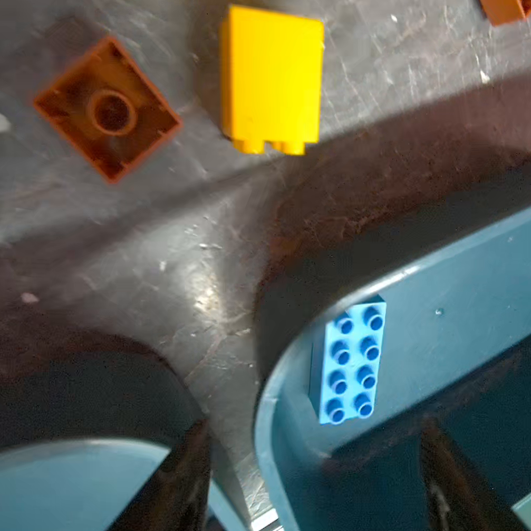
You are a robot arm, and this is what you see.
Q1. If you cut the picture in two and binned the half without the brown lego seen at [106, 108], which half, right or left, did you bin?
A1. right

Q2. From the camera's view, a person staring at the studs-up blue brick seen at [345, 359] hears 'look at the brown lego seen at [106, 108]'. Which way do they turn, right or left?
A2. left

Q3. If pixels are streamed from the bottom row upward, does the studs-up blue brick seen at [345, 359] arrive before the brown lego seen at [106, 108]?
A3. yes

